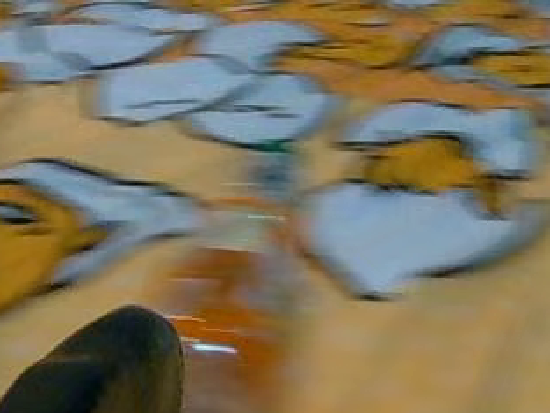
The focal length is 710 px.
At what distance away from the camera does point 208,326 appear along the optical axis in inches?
9.97

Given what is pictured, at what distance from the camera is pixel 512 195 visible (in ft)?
1.330

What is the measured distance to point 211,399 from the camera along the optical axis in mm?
241

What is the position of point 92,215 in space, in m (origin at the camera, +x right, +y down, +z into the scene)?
(-0.090, 0.005, 0.369)

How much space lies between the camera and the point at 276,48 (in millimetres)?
639

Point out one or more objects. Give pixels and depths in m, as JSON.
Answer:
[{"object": "bottle", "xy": [227, 334], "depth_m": 0.255}]

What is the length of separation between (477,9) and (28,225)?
62.6 cm

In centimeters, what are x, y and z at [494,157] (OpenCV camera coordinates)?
(13.9, -3.1, 44.8)

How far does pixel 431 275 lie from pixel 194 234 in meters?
0.117

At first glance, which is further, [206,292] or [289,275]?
[289,275]

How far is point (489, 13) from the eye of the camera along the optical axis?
2.655 feet

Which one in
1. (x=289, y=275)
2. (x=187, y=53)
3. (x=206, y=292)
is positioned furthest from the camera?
(x=187, y=53)

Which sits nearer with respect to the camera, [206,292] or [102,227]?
[206,292]

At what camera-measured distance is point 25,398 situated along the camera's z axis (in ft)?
0.241

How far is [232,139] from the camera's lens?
45.1 cm

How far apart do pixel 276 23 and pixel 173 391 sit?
653 millimetres

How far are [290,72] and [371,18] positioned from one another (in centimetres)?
23.7

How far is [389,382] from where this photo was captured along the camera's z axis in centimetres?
27.4
